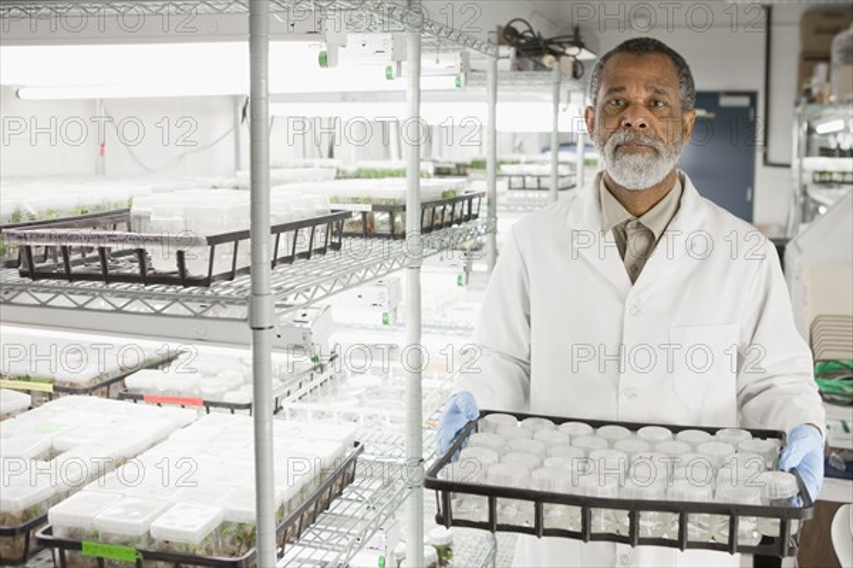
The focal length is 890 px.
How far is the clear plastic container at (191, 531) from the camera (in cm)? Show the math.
Endpoints: (150, 527), (219, 527)
True span ≈ 13.2 cm
Span in pixels = 219 - 150 = 69 px
Depth = focal length · true span / span in pixels = 890 · 13.2 / 69 = 170.3 cm
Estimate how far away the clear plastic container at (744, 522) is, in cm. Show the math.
Endpoints: (738, 485), (738, 544)
True span ≈ 10.3 cm
Span in pixels = 544 - 485 = 59 px
Depth = focal length · true span / span in pixels = 890 · 10.3 / 59 = 155.4 cm
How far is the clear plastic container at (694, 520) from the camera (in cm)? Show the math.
Endpoints: (687, 481), (687, 540)
True span ≈ 10.5 cm
Span in pixels = 540 - 481 = 59 px
Depth = focal length · true span / span in pixels = 890 · 10.5 / 59 = 158.4 cm
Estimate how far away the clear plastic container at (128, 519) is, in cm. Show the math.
Endpoints: (93, 527), (172, 504)
True span ≈ 15.6 cm
Span in pixels = √((172 - 93)² + (527 - 504)²) = 82 px
Depth = focal length · true span / span in pixels = 890 · 15.6 / 82 = 169.3 cm
